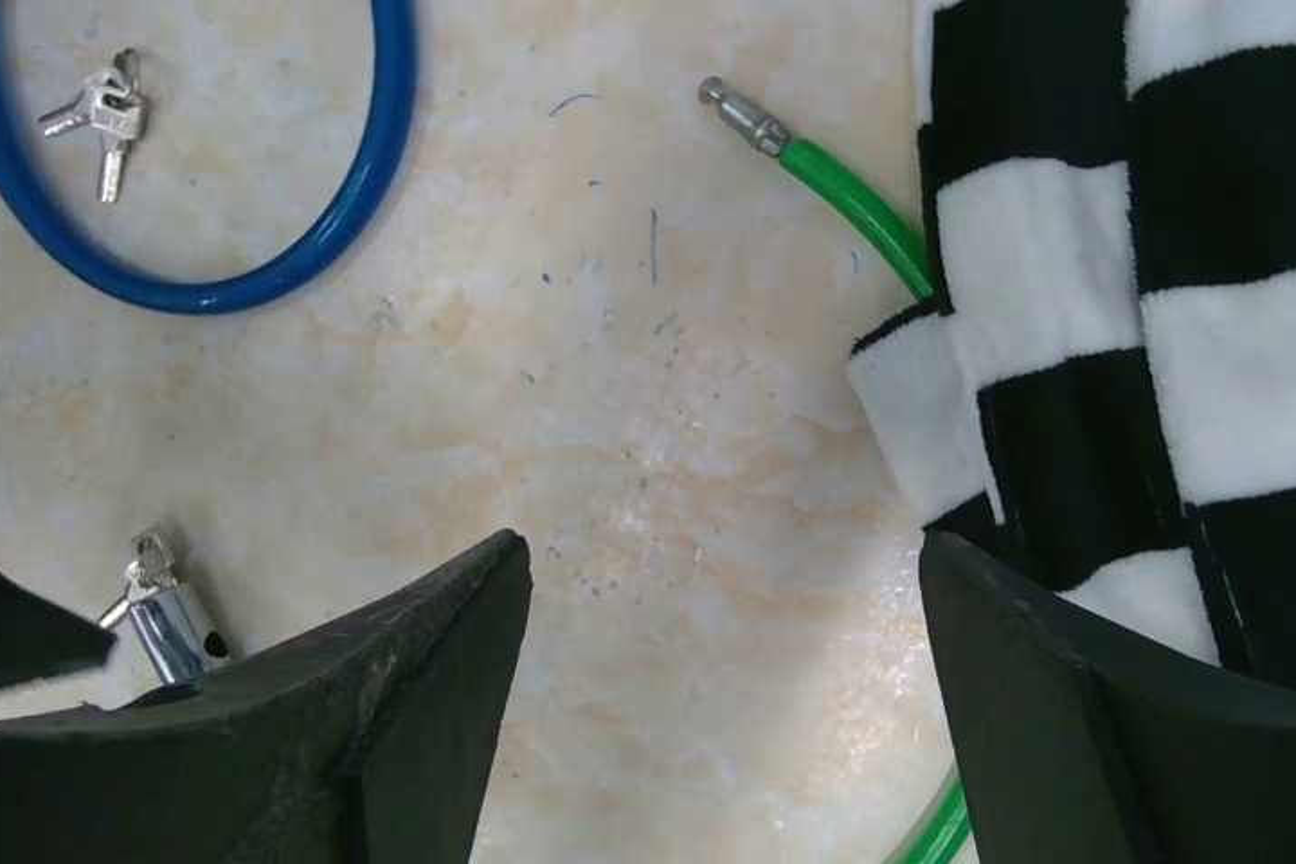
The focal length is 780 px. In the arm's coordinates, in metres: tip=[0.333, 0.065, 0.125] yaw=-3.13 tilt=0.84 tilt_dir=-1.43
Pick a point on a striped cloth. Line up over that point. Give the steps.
Striped cloth: pixel (1246, 270)
Spot straight below the gripper: (783, 488)
Error right in the image ≈ 0.120 m
Error up in the image ≈ 0.061 m
Image right, in the arm's axes = (cos(yaw), sin(yaw)) = (cos(-3.13), sin(-3.13)) = (-1.000, -0.012)
Image up, in the arm's axes = (-sin(yaw), cos(yaw)) = (0.012, -1.000)
Move = error right × image right + error up × image up = 0.120 × (-1.000, -0.012) + 0.061 × (0.012, -1.000) = (-0.119, -0.062) m
Target = tip + move = (0.333, 0.065) + (-0.119, -0.062) = (0.214, 0.003) m
Distance to move = √((-0.119)² + (-0.062)²) = 0.134 m
Lined up to begin with (within 0.02 m)? 0.134 ≥ 0.02, so no
